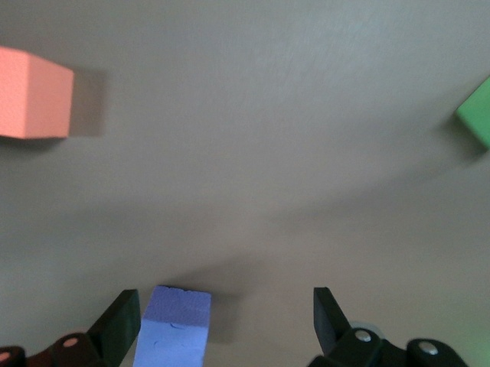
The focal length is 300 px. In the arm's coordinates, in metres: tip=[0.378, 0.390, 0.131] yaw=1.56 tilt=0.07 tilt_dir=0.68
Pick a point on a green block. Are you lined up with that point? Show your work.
Green block: pixel (473, 112)
Going straight down, the gripper lands at: (228, 222)
Offset right in the image ≈ 0.234 m
Offset up in the image ≈ 0.105 m
Image right, in the arm's axes = (cos(yaw), sin(yaw)) = (cos(1.56), sin(1.56)) = (0.011, 1.000)
Image up, in the arm's axes = (-sin(yaw), cos(yaw)) = (-1.000, 0.011)
Move = offset right × image right + offset up × image up = 0.234 × (0.011, 1.000) + 0.105 × (-1.000, 0.011) = (-0.102, 0.235) m
New position = tip + move = (0.378, 0.390) + (-0.102, 0.235) = (0.276, 0.625) m
Distance to move = √((-0.102)² + 0.235²) = 0.256 m
Lined up (within 0.02 m)? 0.256 ≥ 0.02, so no
